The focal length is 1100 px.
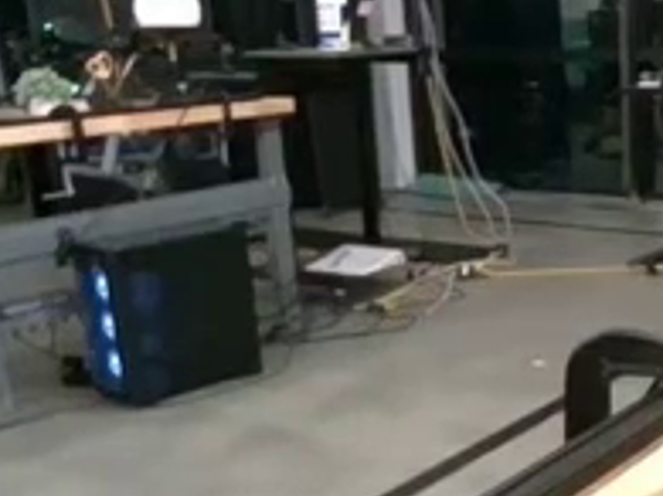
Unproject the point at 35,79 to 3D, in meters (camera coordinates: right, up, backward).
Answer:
(-0.756, 0.439, -3.344)

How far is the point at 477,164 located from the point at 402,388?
2.595 meters

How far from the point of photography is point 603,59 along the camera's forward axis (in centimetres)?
540.8

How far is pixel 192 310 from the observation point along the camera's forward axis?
12.029 feet

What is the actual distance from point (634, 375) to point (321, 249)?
458.7 centimetres

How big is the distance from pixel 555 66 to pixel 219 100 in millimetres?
2328

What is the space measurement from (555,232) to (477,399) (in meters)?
2.251

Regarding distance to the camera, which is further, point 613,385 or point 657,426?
point 613,385

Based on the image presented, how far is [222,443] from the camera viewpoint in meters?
3.199

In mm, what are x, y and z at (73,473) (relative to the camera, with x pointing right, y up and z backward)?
(-648, -595, -3084)

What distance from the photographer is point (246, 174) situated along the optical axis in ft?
13.893

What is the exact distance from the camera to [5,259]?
357.7 cm

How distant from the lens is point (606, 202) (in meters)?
5.664

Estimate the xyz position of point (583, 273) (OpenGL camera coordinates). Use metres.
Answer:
(1.082, -0.100, -4.737)

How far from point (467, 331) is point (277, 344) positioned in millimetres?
679

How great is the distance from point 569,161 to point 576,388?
16.480ft

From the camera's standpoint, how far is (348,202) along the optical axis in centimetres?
536.3

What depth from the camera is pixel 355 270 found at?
4598 mm

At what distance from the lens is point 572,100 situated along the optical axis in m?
5.542
